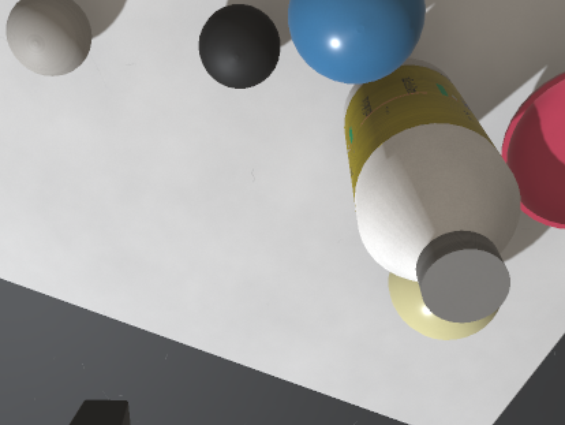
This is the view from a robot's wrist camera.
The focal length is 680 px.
Quick one: depth of the spot at column 494, row 126? Round it. Tell me briefly.
Roughly 39cm.

From where this photo was taken, how far away is the bottle at column 431, row 190? Round it. Tell me briefly.
Around 25cm.

How far does the camera sit from the ball at column 356, row 18? Round it. Tell me briefly.
I'd estimate 30cm.

Depth reading at the spot at column 550, row 222? Round it. Tell me briefly.
That's 39cm.

What's the range from the camera to the spot at column 532, row 168? Round it. Tell me briefly.
Close to 40cm.

Which lies at the greater depth: the spot at column 272, row 111 or the spot at column 452, row 111? Tell me briefly.
My answer is the spot at column 272, row 111.

What's the distance to the spot at column 178, row 186 from the camera position? Round it. Tell me briefly.
The depth is 42cm.

Estimate the camera's range to the spot at column 37, row 213. Round it. Tell me briefly.
About 43cm from the camera.

